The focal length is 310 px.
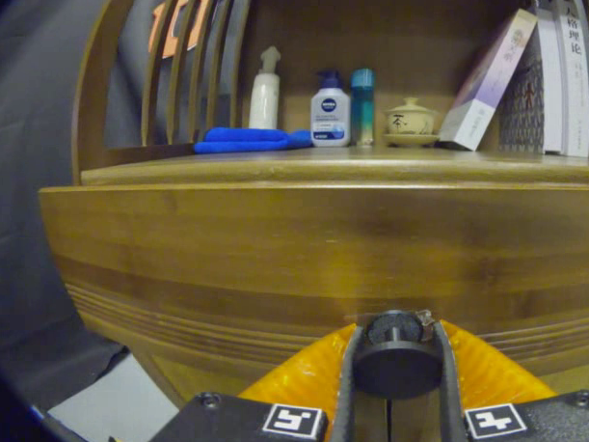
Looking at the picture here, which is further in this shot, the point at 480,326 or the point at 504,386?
the point at 480,326

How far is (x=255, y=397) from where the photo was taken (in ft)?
0.30

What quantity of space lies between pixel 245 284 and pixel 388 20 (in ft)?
1.91

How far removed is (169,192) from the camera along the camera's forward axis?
161mm

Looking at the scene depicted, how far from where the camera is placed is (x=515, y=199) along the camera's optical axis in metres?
0.11

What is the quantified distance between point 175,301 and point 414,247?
0.501 ft

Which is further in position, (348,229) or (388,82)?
(388,82)

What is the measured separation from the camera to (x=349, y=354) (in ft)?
0.38

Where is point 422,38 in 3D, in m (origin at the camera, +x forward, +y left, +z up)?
(0.452, -0.209, 0.398)

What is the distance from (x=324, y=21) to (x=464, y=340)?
2.047ft

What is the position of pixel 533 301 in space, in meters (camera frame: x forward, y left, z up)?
(0.125, -0.123, -0.054)

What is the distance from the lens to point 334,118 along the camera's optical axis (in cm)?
45.1

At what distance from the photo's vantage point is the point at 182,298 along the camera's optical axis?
0.18 meters

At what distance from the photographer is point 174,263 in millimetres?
176

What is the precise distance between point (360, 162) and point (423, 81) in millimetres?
474

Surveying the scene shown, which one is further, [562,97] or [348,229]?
[562,97]

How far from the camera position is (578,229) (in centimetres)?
10.7

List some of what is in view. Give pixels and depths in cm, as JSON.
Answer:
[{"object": "drawer knob", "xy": [395, 361], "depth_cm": 10.6}, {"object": "countertop", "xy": [395, 167], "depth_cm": 13.0}]
